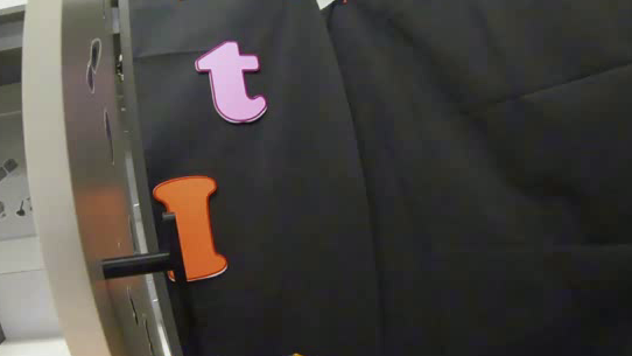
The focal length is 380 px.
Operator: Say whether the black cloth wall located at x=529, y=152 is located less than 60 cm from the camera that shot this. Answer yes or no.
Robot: No
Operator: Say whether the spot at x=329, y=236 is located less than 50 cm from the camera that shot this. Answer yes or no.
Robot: No
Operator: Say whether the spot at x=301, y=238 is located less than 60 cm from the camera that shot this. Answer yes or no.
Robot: No
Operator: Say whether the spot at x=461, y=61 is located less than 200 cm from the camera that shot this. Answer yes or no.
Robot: Yes
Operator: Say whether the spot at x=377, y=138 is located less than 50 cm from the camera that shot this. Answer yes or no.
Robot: No
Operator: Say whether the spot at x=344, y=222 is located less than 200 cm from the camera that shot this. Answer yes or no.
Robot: Yes
